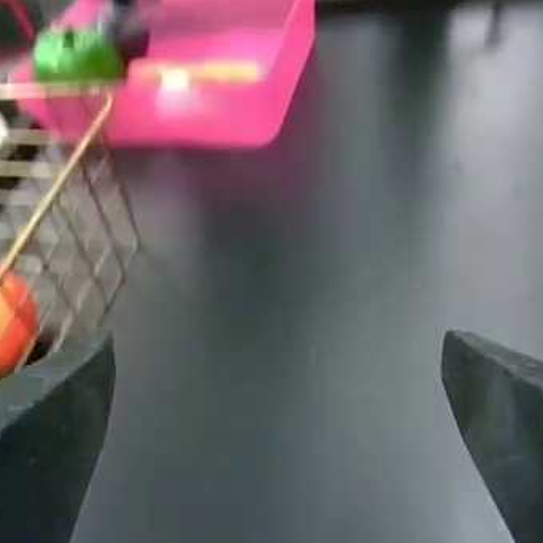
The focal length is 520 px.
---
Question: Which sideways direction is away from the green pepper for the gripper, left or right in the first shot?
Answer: right

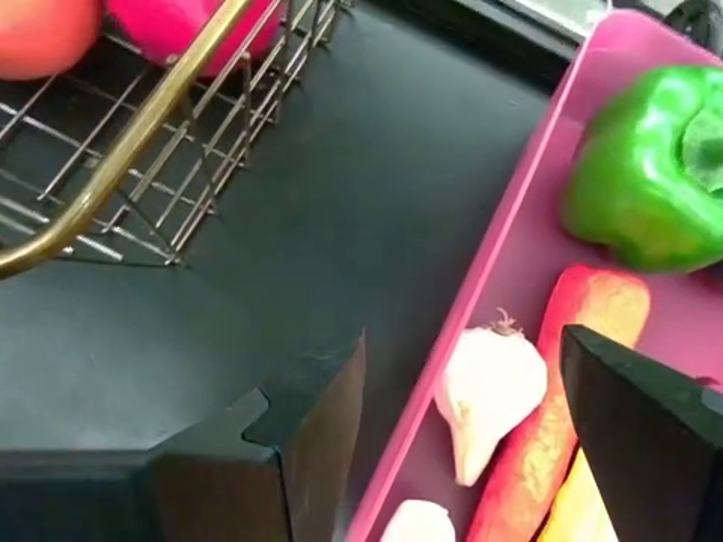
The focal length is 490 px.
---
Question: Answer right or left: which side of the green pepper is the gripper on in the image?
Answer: left

